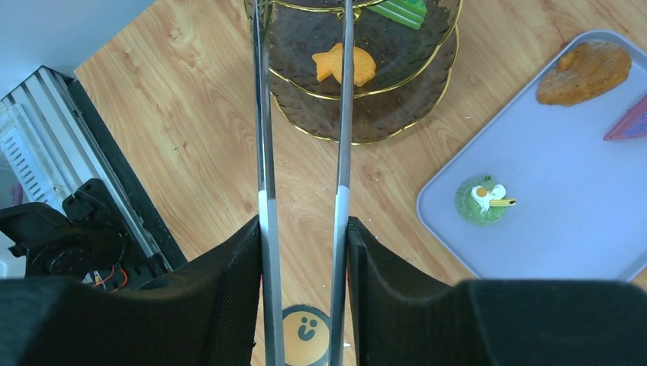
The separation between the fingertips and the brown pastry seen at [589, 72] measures 397 mm.
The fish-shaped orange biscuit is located 207 mm from the end effector's fingertips.
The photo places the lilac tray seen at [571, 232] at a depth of 369 mm.
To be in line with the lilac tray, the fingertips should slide 291 mm to the right.
